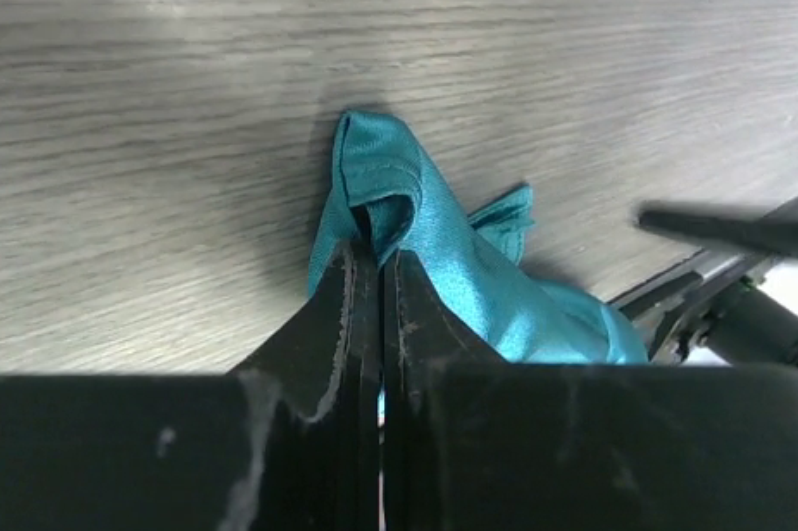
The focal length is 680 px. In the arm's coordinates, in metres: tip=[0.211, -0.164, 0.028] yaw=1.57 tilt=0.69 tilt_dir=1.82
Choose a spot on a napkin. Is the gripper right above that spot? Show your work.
Napkin: pixel (452, 262)
Spot straight below the gripper: (326, 207)
Error right in the picture ≈ 0.022 m
Error up in the picture ≈ -0.016 m
Picture right, in the arm's axes = (cos(yaw), sin(yaw)) = (cos(1.57), sin(1.57)) = (0.001, 1.000)
Picture up, in the arm's axes = (-sin(yaw), cos(yaw)) = (-1.000, 0.001)
Move = error right × picture right + error up × picture up = 0.022 × (0.001, 1.000) + (-0.016) × (-1.000, 0.001) = (0.016, 0.022) m
Target = tip + move = (0.211, -0.164) + (0.016, 0.022) = (0.227, -0.142) m
Distance to move = √(0.016² + 0.022²) = 0.027 m
Lined up (within 0.02 m)? 0.027 ≥ 0.02, so no
